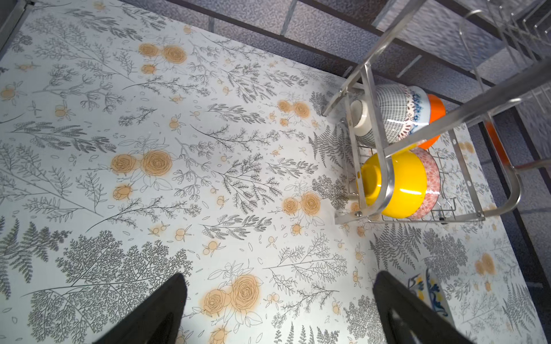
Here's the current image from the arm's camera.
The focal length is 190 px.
To widen the gripper's gap from the yellow bowl near (399, 184), is a move to the left or to the right needed?
Left
camera fixed. does the lattice bowl near (393, 110) move left or right to get centred horizontally?
Left
For reaching the yellow bowl near (399, 184), does the lattice bowl near (393, 110) go up or down in the picture?
Down
Assess: does a 20cm forward motion of the gripper take the fingertips past the lattice bowl near (393, 110)?
No
